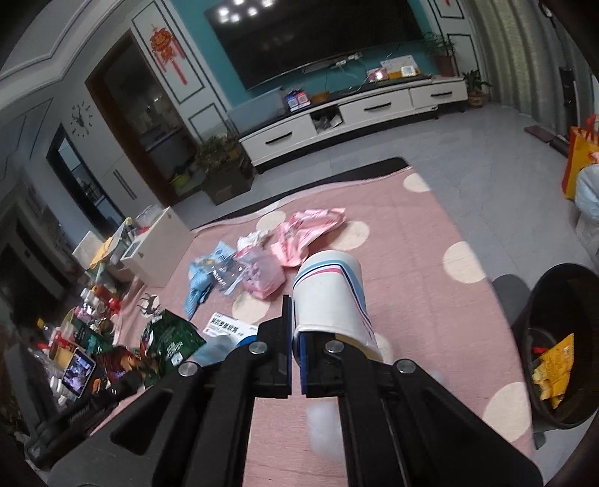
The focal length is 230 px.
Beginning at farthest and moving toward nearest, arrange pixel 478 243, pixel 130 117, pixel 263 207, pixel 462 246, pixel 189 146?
pixel 189 146, pixel 130 117, pixel 478 243, pixel 263 207, pixel 462 246

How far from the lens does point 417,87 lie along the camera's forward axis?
52.72 inches

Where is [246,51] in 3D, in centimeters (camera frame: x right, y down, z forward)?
(-42.3, -161.4, 141.3)

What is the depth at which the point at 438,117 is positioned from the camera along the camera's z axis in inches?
59.05

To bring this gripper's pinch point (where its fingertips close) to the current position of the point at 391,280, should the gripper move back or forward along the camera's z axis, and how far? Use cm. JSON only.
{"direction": "forward", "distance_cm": 15.5}

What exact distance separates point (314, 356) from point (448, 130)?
1886 millimetres

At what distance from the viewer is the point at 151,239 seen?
19.28 inches

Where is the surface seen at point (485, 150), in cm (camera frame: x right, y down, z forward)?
(117.0, -57.6, 98.8)

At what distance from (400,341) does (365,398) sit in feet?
0.679

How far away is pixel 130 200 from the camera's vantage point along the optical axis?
256.3 centimetres

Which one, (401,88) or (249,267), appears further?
(401,88)

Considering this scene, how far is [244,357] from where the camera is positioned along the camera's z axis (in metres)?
0.073

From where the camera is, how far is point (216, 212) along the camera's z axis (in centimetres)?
181.8

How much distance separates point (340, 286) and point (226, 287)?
292 millimetres

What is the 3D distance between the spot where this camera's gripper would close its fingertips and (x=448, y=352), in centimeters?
18.8

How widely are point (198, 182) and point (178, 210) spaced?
526mm

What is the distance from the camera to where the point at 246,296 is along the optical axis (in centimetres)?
37.4

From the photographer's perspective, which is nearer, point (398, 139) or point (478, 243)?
point (478, 243)

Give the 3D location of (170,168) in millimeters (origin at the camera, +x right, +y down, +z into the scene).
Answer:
(-1936, -1158, 3034)

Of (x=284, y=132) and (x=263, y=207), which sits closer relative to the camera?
(x=263, y=207)

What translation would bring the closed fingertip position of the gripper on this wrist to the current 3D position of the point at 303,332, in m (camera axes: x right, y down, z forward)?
(0.002, 0.002, -0.036)

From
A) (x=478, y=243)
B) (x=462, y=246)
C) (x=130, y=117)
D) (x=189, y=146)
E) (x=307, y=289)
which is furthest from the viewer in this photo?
(x=189, y=146)

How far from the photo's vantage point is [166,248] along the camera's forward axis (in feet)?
1.729

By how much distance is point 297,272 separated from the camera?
0.365 meters

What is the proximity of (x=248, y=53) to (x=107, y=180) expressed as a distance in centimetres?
251.2

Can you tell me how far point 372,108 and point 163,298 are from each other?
1.819m

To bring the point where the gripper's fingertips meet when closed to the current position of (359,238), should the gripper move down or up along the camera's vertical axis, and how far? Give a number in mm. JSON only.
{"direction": "up", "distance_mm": 45}
